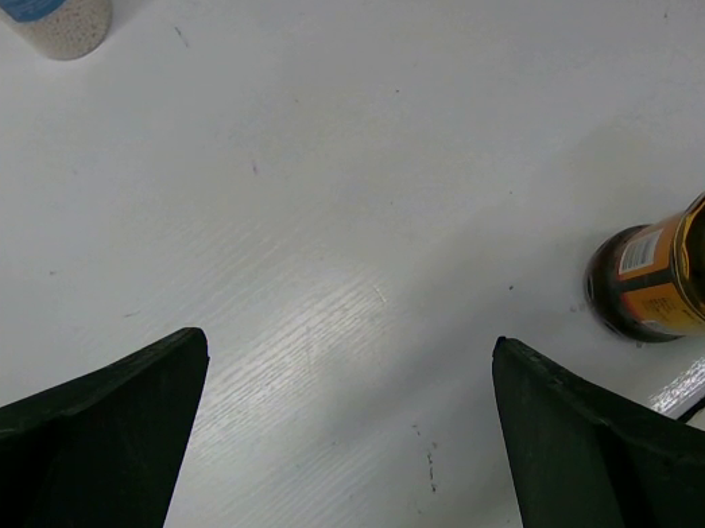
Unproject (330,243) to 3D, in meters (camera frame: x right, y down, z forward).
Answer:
(-0.013, -0.012, 0.319)

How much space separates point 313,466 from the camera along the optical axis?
0.300 m

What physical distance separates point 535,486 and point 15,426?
0.096 meters

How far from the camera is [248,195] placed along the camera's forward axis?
0.327m

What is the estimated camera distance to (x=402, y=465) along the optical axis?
0.297 m

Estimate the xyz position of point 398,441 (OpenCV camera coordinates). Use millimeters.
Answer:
(26, 102, 299)

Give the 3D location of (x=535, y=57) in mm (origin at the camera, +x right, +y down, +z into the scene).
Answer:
(114, -129, 329)

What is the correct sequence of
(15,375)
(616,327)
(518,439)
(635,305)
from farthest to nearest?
(15,375), (616,327), (635,305), (518,439)

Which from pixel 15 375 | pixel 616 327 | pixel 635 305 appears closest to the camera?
pixel 635 305

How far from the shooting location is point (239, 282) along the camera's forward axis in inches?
12.55

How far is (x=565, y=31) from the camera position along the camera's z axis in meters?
0.331

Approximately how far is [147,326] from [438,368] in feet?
0.573

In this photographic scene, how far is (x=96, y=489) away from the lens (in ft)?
0.299

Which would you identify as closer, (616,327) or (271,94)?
(616,327)

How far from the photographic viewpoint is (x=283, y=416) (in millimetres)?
305

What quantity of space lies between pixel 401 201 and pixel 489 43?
0.380 feet

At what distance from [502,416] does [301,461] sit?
0.193m

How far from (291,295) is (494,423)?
0.456 feet

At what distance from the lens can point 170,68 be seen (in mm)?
343

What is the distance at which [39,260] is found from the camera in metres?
0.329

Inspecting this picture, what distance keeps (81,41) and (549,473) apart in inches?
14.32

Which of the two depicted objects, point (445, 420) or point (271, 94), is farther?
point (271, 94)

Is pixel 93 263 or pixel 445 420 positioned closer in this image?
pixel 445 420
